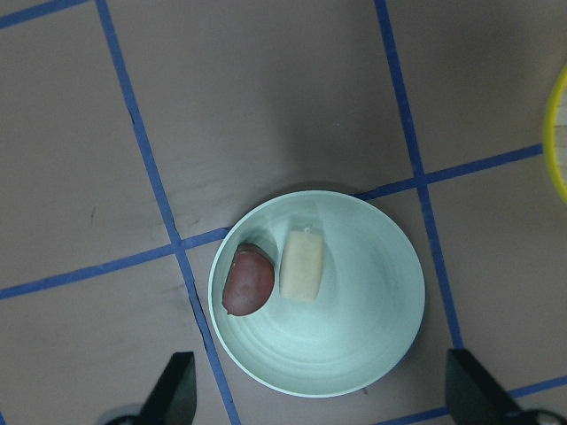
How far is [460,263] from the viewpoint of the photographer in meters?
0.406

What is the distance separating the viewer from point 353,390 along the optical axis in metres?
0.408

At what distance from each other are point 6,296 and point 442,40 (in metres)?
0.488

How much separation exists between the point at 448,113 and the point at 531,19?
0.101 metres

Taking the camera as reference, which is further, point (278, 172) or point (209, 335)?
point (209, 335)

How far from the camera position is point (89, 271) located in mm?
415

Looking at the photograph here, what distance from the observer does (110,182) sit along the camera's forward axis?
1.295 ft

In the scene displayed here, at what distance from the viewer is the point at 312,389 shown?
0.415 metres

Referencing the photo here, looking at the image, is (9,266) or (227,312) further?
(9,266)

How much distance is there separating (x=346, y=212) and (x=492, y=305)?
17.8 centimetres

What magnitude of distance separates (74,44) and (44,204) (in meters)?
0.152

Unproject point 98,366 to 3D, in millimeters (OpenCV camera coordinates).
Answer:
(-203, 164, 438)

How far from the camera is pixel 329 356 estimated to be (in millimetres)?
422

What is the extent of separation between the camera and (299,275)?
1.265ft

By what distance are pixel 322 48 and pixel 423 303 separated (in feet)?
0.830

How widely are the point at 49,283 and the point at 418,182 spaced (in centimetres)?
37.9

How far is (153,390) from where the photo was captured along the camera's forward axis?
0.388ft

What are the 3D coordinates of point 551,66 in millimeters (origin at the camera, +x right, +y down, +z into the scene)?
(229, -127, 362)

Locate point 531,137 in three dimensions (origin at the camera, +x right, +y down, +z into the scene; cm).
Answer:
(22.0, -6.8, 37.8)

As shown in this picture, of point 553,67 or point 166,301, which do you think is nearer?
point 553,67

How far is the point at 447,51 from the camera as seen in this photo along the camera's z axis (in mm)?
363
